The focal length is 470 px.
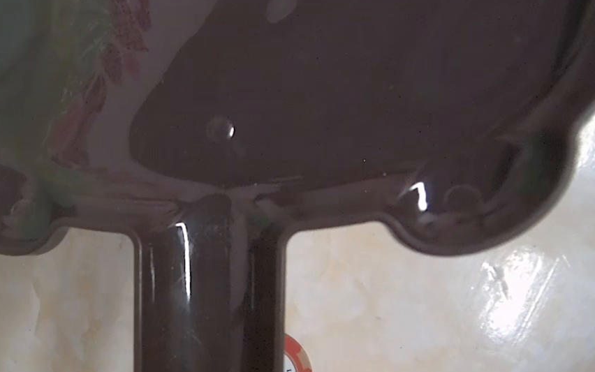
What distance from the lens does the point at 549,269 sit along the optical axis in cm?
20.9

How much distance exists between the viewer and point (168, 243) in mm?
77

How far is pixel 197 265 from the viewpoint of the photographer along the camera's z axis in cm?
7.7

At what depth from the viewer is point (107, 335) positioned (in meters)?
0.21

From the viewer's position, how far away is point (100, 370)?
0.694 ft

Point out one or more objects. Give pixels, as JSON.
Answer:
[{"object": "dustpan", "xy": [320, 29]}]

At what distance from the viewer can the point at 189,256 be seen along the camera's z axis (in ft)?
0.25

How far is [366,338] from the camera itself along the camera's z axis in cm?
21.0

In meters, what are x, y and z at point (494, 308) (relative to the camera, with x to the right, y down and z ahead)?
(0.078, 0.048, 0.209)

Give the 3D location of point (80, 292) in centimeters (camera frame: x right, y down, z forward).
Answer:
(-10.8, 4.9, 21.3)

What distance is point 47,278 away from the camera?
0.700 ft
